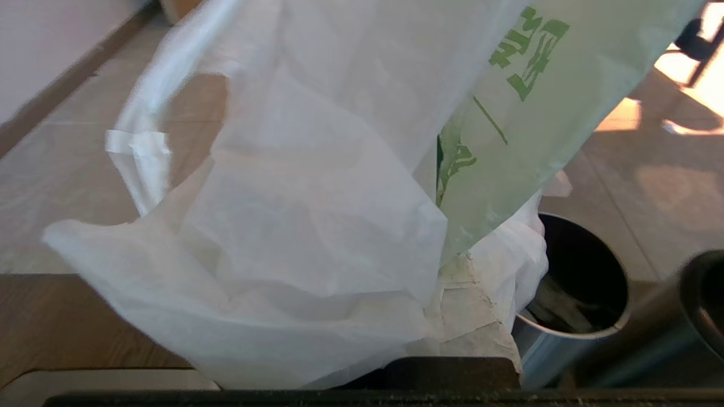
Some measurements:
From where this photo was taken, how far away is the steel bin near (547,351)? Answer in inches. 18.4 in.
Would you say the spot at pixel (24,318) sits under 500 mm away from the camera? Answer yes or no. No.
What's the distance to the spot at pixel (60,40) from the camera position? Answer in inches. 54.6 in.
